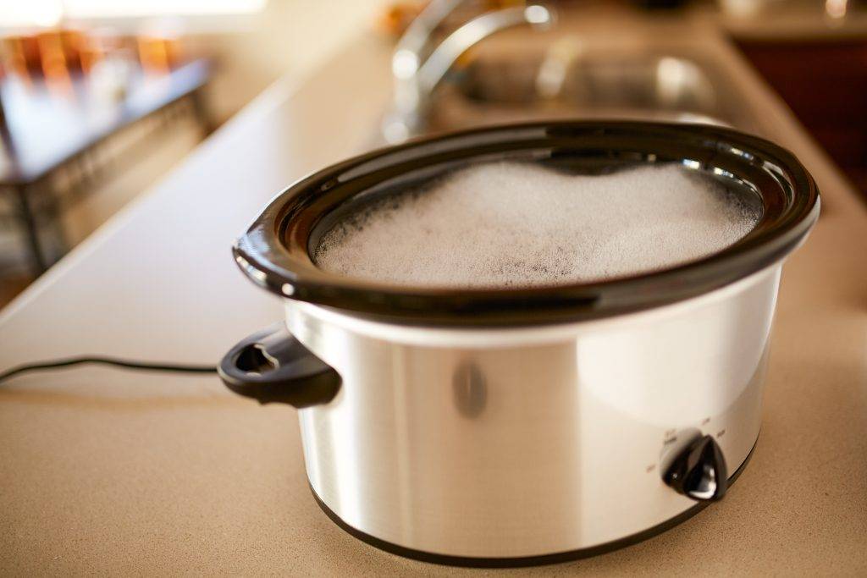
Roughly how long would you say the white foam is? roughly 29.0 centimeters
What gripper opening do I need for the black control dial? roughly 3.7 centimeters
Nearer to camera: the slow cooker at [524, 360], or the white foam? the slow cooker
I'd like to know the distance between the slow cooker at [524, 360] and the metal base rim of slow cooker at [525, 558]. roughly 13.8 centimeters
